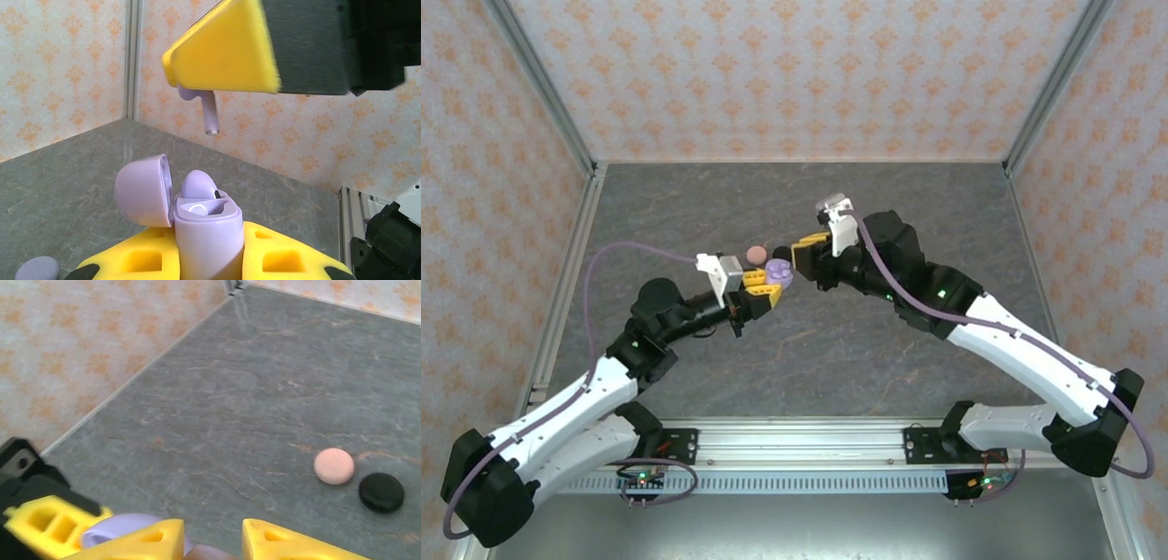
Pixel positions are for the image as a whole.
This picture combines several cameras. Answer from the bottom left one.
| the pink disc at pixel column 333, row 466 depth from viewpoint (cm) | 43.6 |
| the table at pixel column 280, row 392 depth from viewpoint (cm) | 56.7 |
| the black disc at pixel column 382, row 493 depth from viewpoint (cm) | 39.4 |
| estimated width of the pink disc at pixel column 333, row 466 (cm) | 5.0 |
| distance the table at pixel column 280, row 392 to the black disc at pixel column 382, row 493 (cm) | 23.0 |
